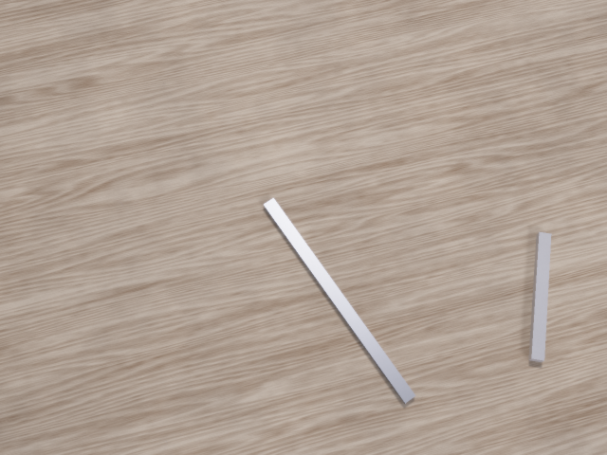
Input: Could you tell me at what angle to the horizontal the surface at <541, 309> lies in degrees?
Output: 0
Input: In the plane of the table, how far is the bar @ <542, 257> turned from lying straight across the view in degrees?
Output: 80
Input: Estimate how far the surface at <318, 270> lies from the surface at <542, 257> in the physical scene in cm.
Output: 15.8
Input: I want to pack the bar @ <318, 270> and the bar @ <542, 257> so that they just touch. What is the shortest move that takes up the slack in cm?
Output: 8.2
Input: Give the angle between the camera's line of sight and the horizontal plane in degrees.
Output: 70
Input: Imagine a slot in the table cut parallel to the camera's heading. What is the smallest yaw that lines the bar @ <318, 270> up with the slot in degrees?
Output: 36
